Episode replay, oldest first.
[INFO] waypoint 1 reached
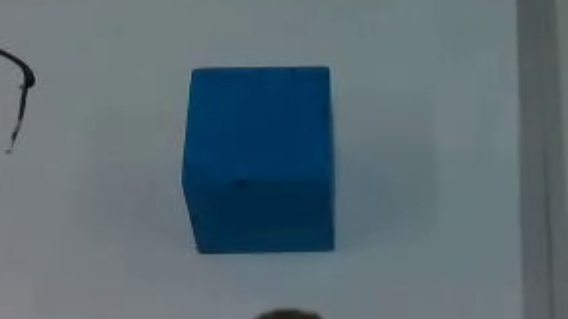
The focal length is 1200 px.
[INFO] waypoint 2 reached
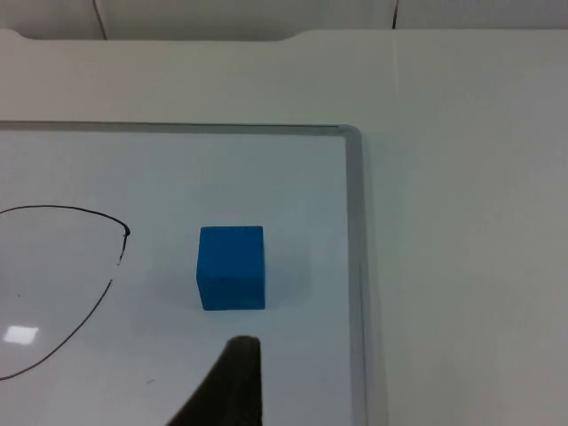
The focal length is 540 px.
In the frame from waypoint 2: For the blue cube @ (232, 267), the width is 4.9cm.
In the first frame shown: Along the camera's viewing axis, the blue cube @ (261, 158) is 39.4cm out.
